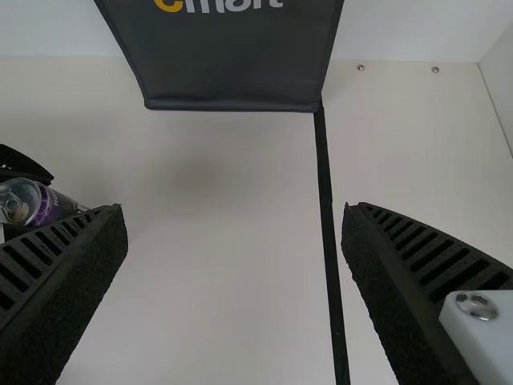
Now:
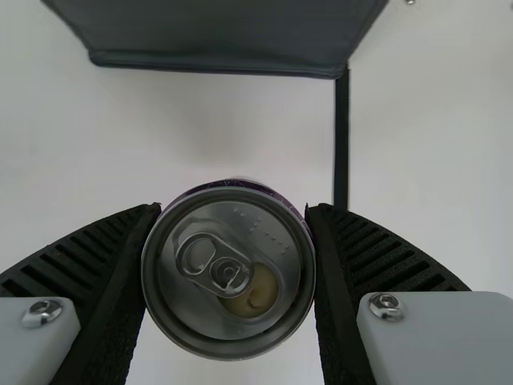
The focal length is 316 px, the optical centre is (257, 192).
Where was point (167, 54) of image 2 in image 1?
[196, 98]
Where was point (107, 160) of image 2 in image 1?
[148, 167]
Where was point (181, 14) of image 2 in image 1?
[209, 63]
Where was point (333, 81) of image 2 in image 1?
[312, 115]
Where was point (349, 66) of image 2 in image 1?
[322, 105]
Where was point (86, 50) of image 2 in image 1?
[143, 99]
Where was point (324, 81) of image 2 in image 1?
[306, 115]
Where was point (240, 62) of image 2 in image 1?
[246, 102]
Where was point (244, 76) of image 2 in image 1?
[249, 113]
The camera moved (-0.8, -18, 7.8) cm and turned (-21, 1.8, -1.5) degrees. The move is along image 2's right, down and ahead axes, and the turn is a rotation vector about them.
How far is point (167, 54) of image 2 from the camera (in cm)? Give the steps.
Same point in image 1: (196, 98)
Lens distortion: small
Without the rotation = (196, 98) rotated by (21, -1.8, 1.5) degrees = (176, -55)
Disparity in y = -55 - 54 = -109 px
Pixels from centre = -55 - 192 = -247 px
Depth = (focal length * move down - pixels from centre * move ahead) / disparity = (316 * (-18) - (-247) * 7.8) / (-109) = (-5688 - (-1926.6)) / (-109) = -3761.4 / (-109) = 34.5 cm
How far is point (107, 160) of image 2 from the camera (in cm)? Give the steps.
Same point in image 1: (148, 167)
Lens distortion: small
Without the rotation = (148, 167) rotated by (21, -1.8, 1.5) degrees = (127, 36)
Disparity in y = 36 - 160 = -124 px
Pixels from centre = 36 - 192 = -156 px
Depth = (focal length * move down - pixels from centre * move ahead) / disparity = (316 * (-18) - (-156) * 7.8) / (-124) = (-5688 - (-1216.8)) / (-124) = -4471.2 / (-124) = 36.1 cm
